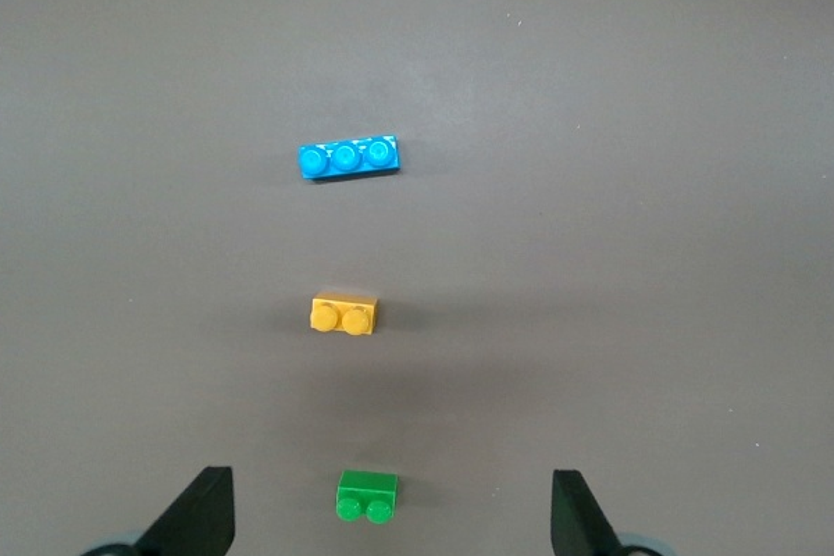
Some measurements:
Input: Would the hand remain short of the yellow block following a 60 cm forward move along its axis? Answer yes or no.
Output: No.
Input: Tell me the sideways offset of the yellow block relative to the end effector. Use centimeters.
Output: Left by 7.0 cm.
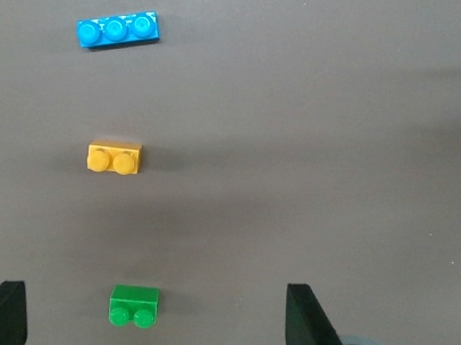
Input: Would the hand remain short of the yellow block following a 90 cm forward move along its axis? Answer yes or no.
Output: No.
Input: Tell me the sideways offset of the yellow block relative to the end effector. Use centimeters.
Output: Left by 8.1 cm.
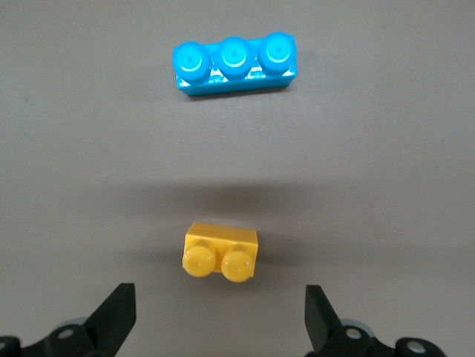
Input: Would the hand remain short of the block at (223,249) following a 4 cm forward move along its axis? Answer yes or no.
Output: Yes.
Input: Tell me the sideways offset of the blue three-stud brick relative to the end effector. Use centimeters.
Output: Right by 0.8 cm.
